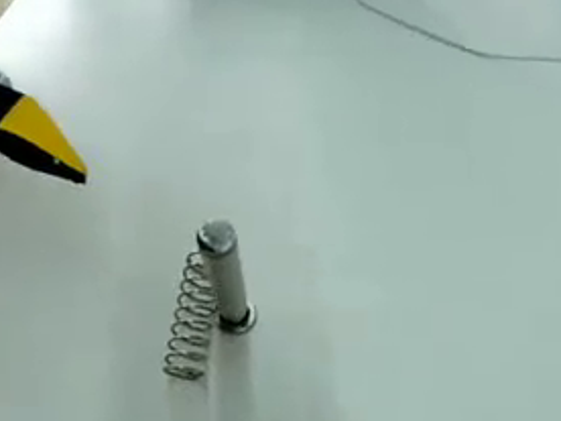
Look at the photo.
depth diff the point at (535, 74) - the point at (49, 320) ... 0.125 metres
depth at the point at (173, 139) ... 0.229 metres
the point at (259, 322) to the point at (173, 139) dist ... 0.118 metres
